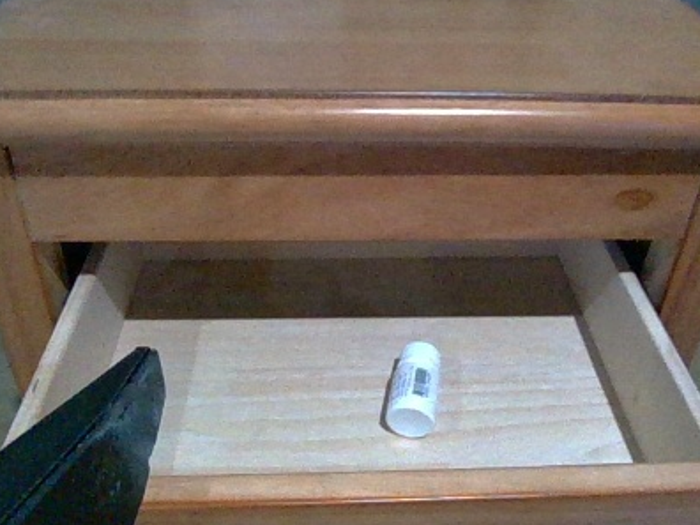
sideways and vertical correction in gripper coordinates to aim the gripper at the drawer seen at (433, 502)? Right by 1.4 cm, down by 16.6 cm.
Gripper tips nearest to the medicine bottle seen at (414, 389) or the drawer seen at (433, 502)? The drawer.
